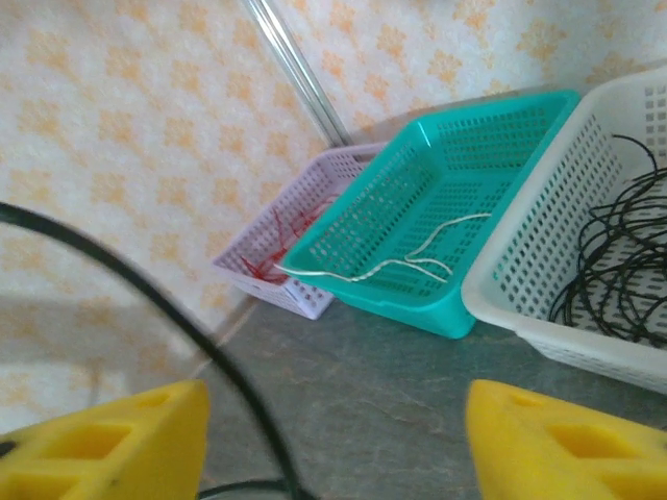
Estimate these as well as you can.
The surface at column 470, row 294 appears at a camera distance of 0.331 m.
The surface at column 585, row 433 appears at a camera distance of 0.071 m.
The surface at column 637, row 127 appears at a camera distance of 0.450 m.
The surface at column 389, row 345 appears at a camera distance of 0.477 m.
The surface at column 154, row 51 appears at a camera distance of 0.632 m.
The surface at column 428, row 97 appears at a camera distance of 0.660 m.
